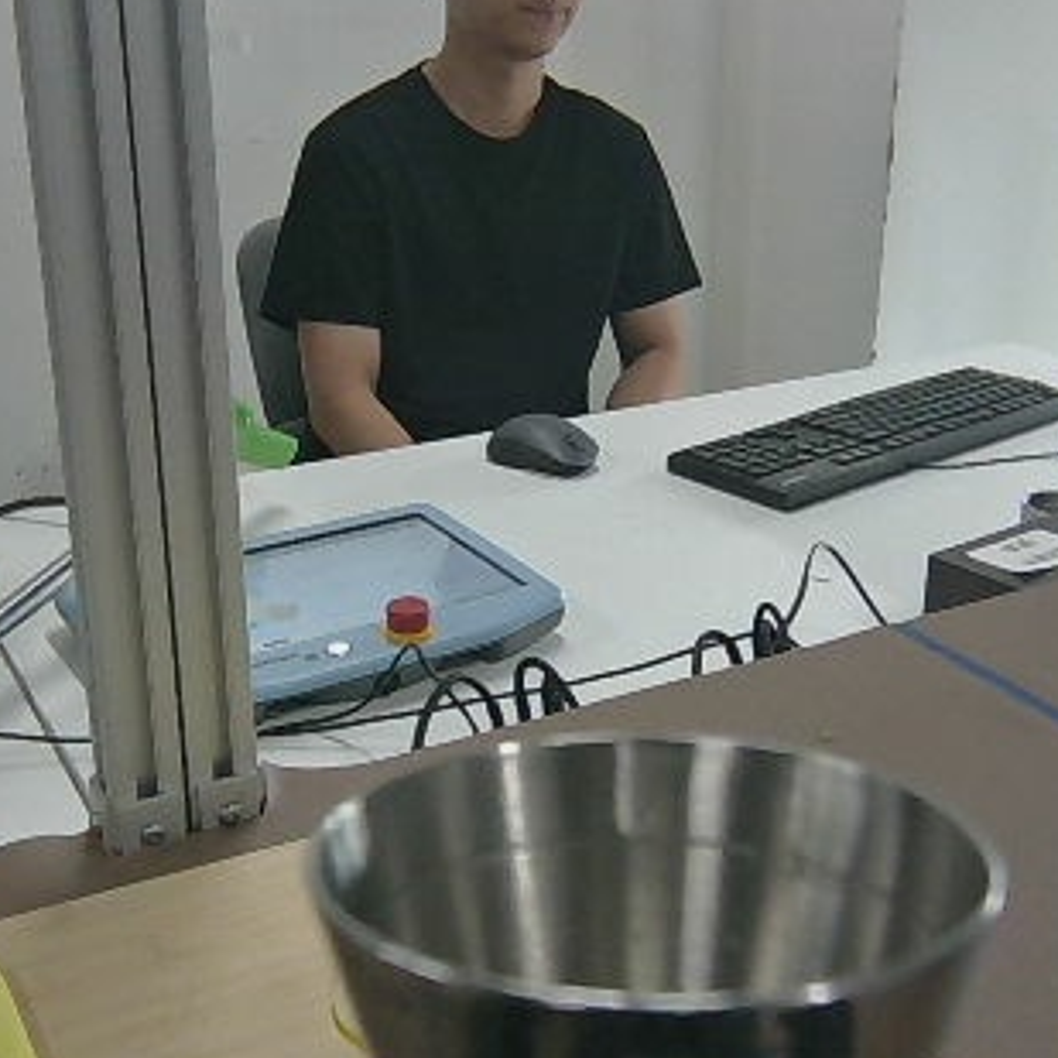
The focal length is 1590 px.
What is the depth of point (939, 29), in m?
2.330
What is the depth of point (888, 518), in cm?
129.4
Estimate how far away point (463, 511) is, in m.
1.314
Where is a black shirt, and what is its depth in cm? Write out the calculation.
Position in the image: (491, 255)
Edge pixels: (328, 118), (598, 339)
Span in pixels = √((598 - 328)² + (339 - 118)²) = 349 px
True span ≈ 40.3 cm
Distance from the camera = focal length · true span / span in pixels = 1590 · 40.3 / 349 = 183.6 cm
